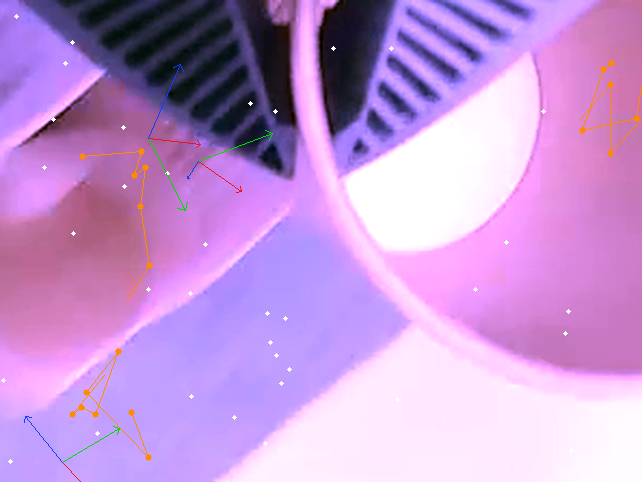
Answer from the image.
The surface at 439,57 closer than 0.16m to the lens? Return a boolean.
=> True
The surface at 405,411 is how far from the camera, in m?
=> Roughly 0.629m.
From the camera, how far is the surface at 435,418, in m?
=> That's 0.614m.
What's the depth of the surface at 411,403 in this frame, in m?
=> The camera is 0.630m from the surface at 411,403.
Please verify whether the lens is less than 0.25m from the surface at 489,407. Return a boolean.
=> False
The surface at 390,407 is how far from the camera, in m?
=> Approximately 0.636m.
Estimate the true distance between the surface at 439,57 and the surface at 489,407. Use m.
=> 0.519m
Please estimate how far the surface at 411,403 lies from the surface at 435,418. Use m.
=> Somewhere around 0.022m.
